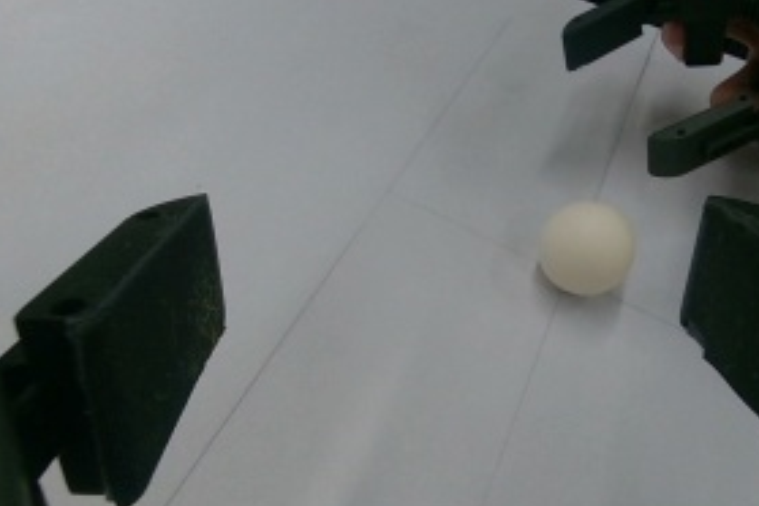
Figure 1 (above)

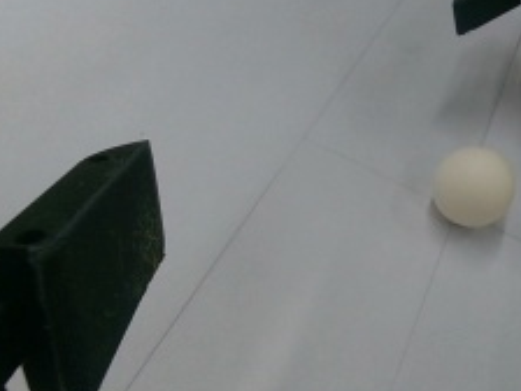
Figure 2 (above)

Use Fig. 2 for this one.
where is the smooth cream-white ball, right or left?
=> right
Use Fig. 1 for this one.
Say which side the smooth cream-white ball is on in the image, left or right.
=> right
